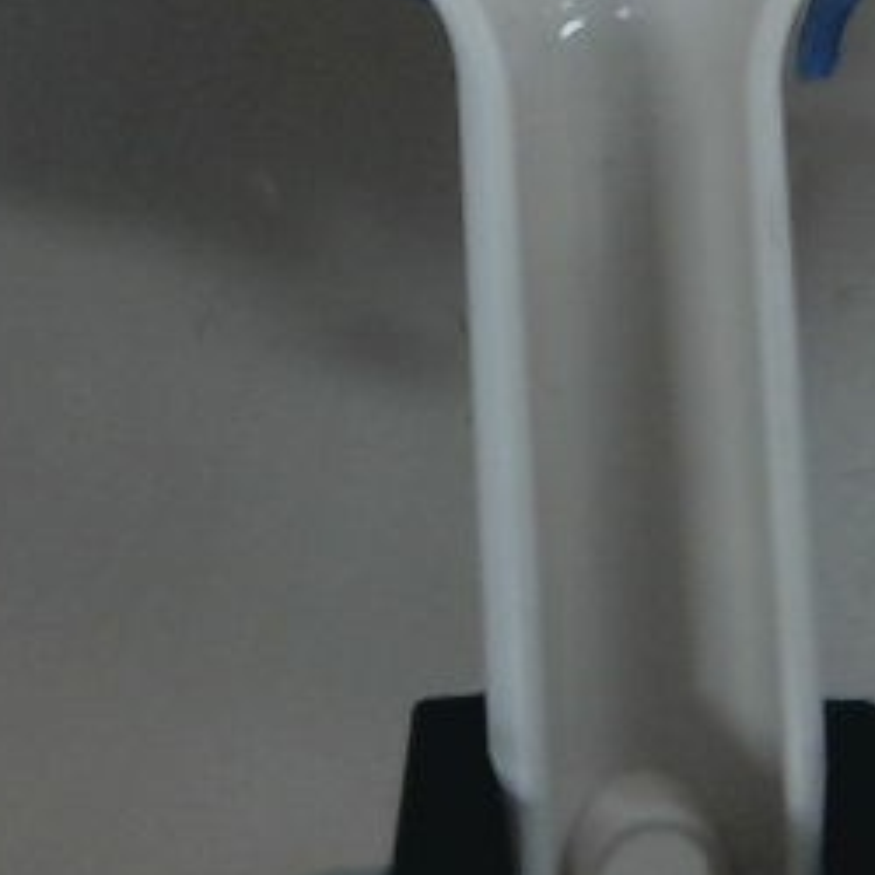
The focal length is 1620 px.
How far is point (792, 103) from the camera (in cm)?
33.7
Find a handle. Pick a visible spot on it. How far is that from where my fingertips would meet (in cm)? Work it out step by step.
Where the fingertips would meet: pixel (646, 808), depth ≈ 16.0 cm
Handle: pixel (656, 701), depth ≈ 14.7 cm
Ahead = object depth - fingertip depth = 14.7 - 16.0 = -1.3 cm
Right of the fingertips ≈ 0.0 cm
Down from the fingertips ≈ -1.5 cm
Distance = √(ahead² + right² + down²) = √((-1.3)² + 0.0² + (-1.5)²) = 2.0 cm
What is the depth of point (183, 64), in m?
0.328
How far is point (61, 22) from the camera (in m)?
0.326
